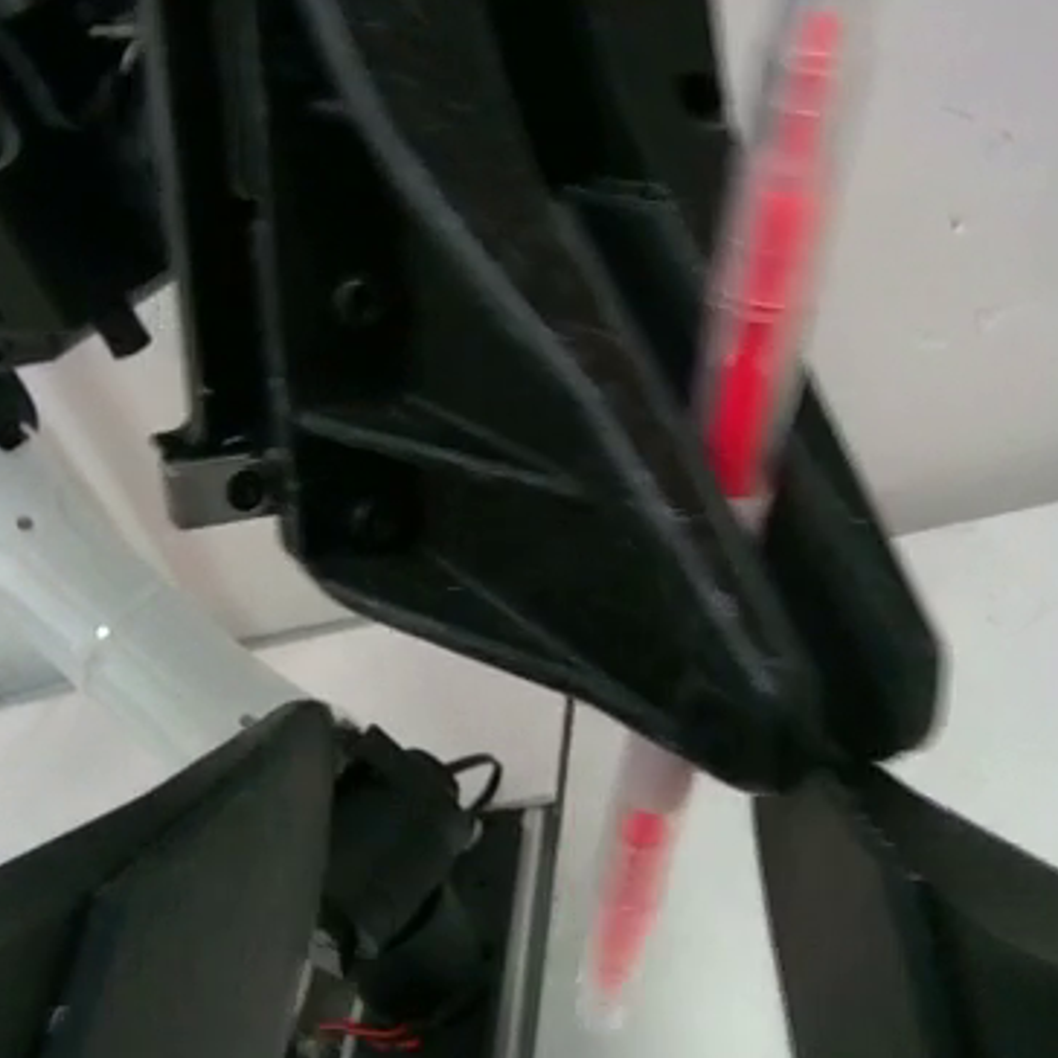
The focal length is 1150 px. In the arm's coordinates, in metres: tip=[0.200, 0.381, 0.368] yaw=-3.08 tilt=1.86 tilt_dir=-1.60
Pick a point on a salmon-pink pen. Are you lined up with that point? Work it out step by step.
Salmon-pink pen: pixel (760, 315)
Where the gripper would land if it went straight down: (540, 720)
Gap right in the picture ≈ 0.039 m
Gap up in the picture ≈ -0.005 m (measured in the arm's xy plane; from this camera angle, the point appears above the landing spot)
Picture right, in the arm's axes = (cos(yaw), sin(yaw)) = (cos(-3.08), sin(-3.08)) = (-0.998, -0.062)
Picture up, in the arm's axes = (-sin(yaw), cos(yaw)) = (0.062, -0.998)
Move = gap right · picture right + gap up · picture up = 0.039 · (-0.998, -0.062) + (-0.005) · (0.062, -0.998) = (-0.039, 0.003) m
New position = tip + move = (0.200, 0.381) + (-0.039, 0.003) = (0.161, 0.384) m
Distance to move = √((-0.039)² + 0.003²) = 0.039 m
Lined up (within 0.02 m)? 0.039 ≥ 0.02, so no
